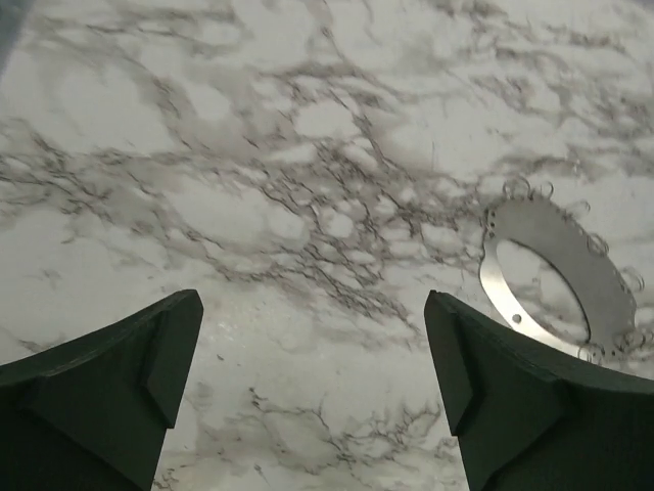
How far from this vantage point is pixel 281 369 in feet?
0.990

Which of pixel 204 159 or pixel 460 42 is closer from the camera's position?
pixel 204 159

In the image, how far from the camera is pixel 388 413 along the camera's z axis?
307 millimetres

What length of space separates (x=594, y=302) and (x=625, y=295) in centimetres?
3.6

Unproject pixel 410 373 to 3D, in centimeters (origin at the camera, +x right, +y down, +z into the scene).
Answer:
(6.3, 9.8, 31.7)

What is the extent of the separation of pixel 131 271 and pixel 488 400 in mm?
279

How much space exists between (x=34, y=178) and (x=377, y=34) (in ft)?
1.073

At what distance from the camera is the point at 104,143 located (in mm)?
320

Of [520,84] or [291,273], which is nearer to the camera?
[291,273]

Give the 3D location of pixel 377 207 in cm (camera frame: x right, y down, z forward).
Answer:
(4.1, -3.7, 34.6)

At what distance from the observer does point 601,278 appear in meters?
0.367

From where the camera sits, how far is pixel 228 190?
0.328 metres

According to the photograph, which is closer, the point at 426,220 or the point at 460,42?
the point at 426,220

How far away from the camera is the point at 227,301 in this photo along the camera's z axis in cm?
30.7

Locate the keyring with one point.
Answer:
[572, 247]

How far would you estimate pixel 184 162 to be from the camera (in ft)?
1.074

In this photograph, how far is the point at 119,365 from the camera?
93mm

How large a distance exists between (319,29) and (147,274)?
274 millimetres
